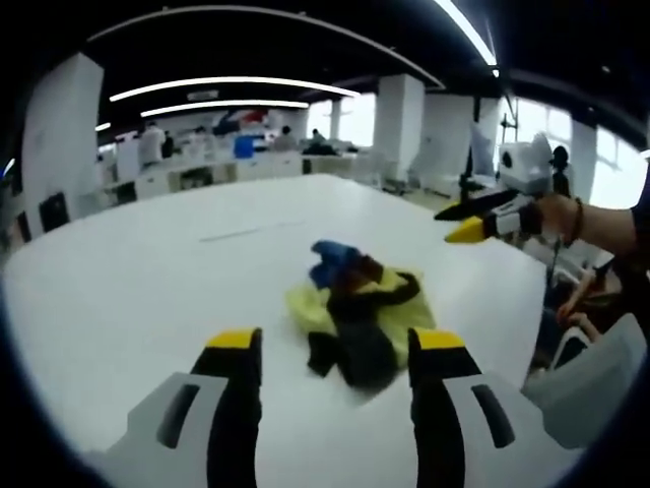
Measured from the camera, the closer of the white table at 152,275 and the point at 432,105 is the white table at 152,275.
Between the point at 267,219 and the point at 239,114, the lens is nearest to the point at 267,219.
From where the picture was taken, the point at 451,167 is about 370 centimetres away.
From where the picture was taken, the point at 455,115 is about 331 centimetres away.
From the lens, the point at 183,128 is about 416 centimetres away.
